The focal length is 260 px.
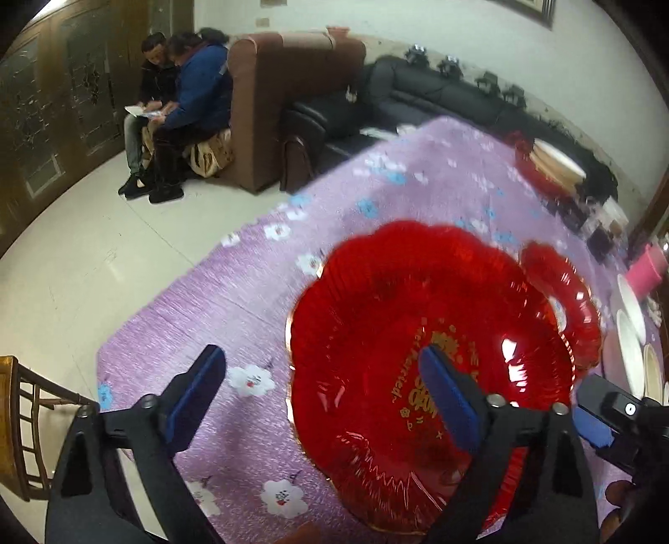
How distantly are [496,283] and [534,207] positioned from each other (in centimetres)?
32.8

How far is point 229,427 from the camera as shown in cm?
11.6

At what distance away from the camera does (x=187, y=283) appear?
0.568 feet

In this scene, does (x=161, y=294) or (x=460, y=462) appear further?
(x=161, y=294)

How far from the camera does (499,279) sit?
0.535ft

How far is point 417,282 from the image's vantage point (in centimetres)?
17.4

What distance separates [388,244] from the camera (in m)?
0.17

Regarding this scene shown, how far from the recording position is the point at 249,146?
3.892ft

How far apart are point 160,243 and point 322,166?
93.8 centimetres

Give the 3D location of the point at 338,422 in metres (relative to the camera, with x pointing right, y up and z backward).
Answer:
(0.009, -0.078, -0.120)

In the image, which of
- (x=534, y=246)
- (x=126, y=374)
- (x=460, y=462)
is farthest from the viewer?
(x=534, y=246)

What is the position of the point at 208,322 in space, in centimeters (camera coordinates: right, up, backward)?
(-7.3, -3.1, -15.4)

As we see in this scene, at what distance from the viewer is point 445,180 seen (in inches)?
12.23

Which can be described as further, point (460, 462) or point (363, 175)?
point (363, 175)

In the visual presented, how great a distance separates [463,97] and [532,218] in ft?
4.03

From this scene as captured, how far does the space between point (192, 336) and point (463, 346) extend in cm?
18.6

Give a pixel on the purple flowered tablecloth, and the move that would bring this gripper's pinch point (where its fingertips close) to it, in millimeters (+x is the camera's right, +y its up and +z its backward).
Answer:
[234,301], offset (-58, 17, -35)

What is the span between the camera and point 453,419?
0.07 meters

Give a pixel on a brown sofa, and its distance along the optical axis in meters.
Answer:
(268,105), 1.048 meters

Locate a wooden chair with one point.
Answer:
[25,419]
